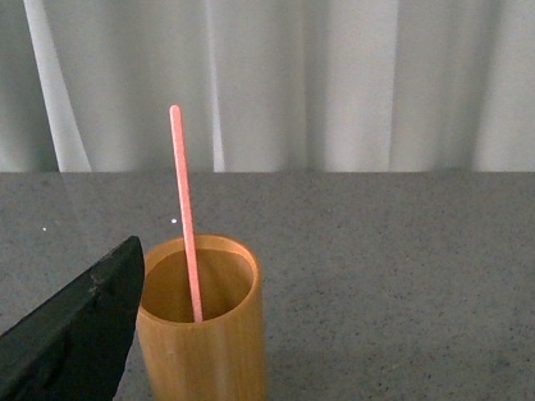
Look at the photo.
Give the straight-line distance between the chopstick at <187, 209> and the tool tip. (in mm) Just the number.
256
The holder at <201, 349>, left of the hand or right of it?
left
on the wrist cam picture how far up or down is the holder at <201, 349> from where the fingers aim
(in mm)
183 down
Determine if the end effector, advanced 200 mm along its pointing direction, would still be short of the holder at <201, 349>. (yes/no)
No.
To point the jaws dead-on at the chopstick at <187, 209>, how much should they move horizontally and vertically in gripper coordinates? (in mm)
85 left / 143 down
